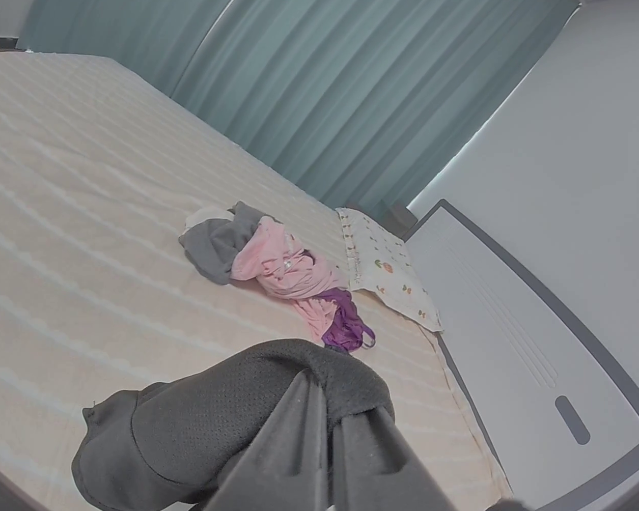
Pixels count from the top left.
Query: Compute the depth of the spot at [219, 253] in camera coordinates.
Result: 50.9 cm
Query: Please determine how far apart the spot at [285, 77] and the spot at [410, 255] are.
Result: 125.0 cm
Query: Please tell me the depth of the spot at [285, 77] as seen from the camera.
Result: 133.2 cm
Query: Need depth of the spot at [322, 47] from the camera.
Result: 124.1 cm
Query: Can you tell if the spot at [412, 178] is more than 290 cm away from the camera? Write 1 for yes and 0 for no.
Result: 0
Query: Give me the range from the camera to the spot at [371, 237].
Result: 115.5 cm
